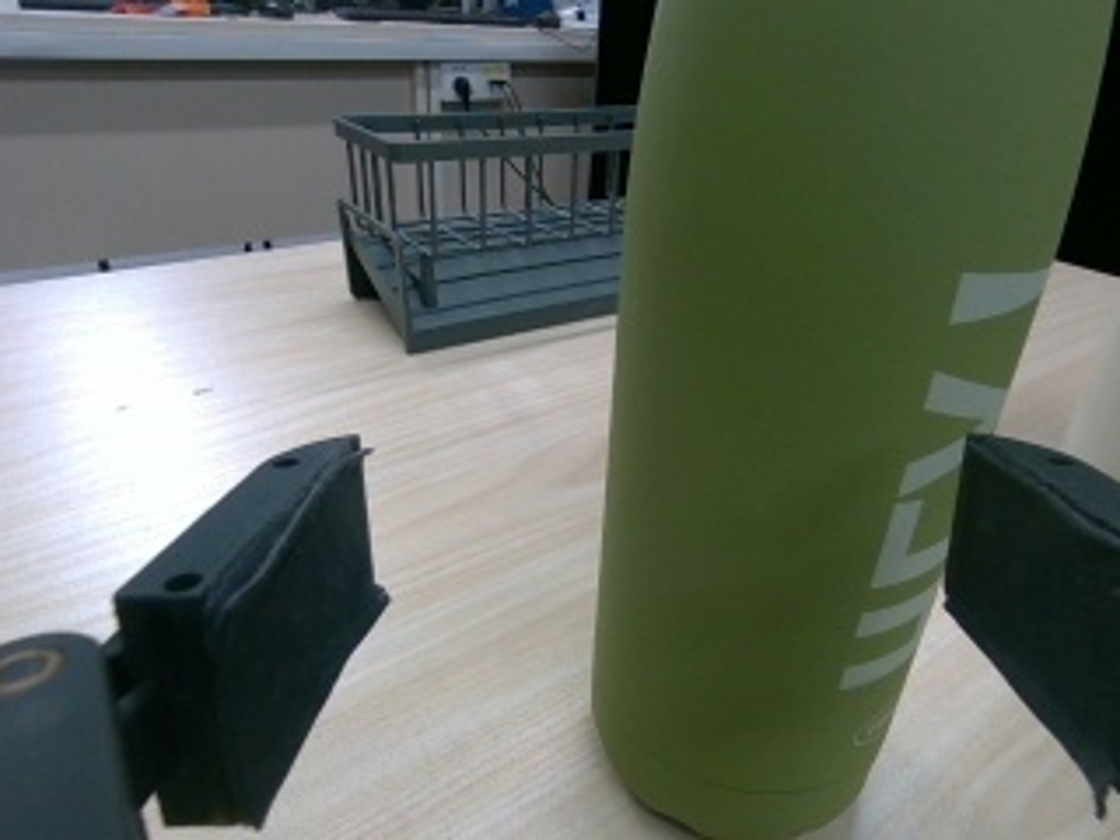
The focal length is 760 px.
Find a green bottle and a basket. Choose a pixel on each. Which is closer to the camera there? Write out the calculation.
Green bottle: at (862, 131), depth ≈ 9.4 cm
Basket: at (481, 236), depth ≈ 45.4 cm
Comparison: 9.4 < 45.4
Closer: green bottle
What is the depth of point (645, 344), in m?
0.12
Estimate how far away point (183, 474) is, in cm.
28.2
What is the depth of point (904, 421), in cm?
11.0
